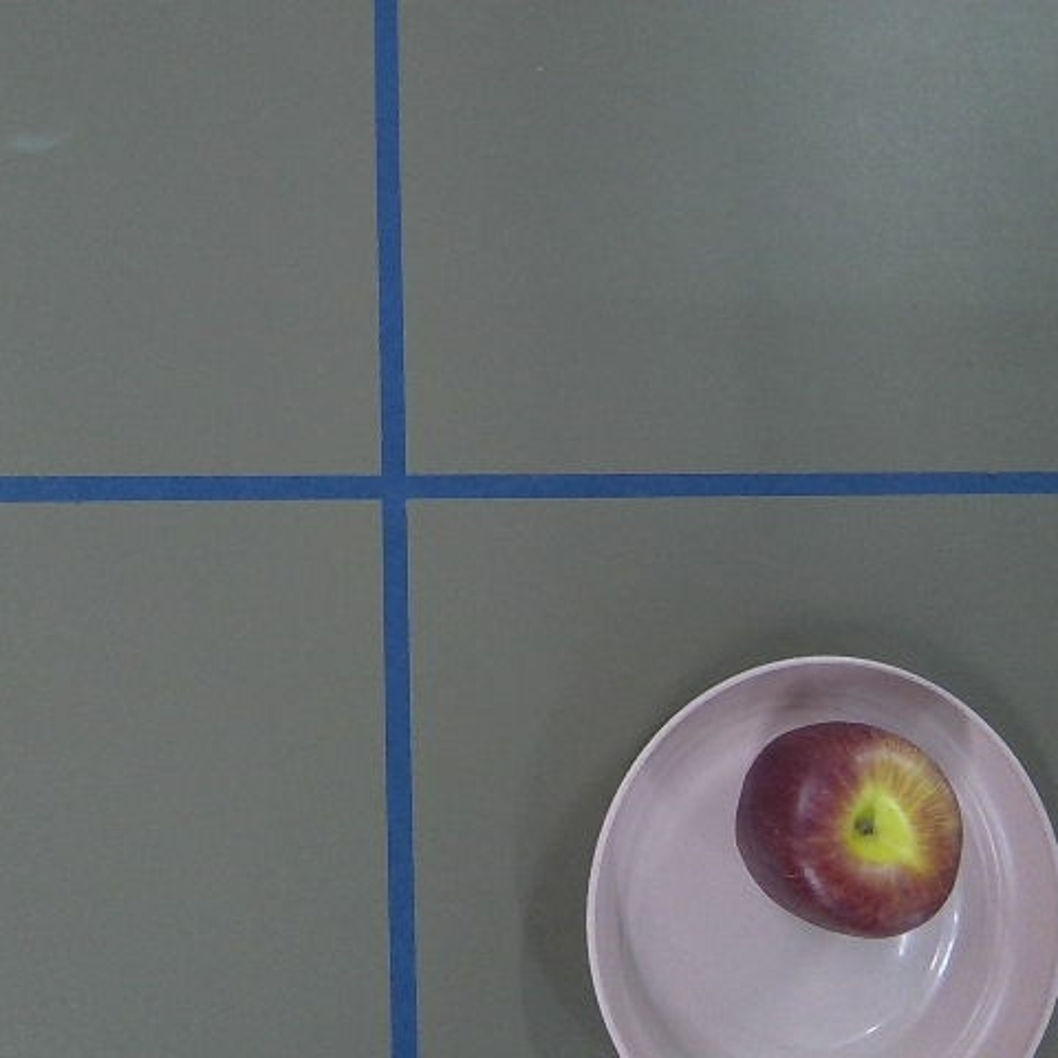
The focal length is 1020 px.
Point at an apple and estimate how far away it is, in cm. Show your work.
Location: (847, 814)
Endpoints: (740, 806), (960, 850)
Apparent size = √((960 − 740)² + (850 − 806)²) = 224 px
True size ≈ 7.8 cm
Distance = focal length × true size / apparent size = 1020 × 7.8 / 224 = 35.5 cm
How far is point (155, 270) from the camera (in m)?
0.42
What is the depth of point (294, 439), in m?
0.42
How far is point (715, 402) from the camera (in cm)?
44.5
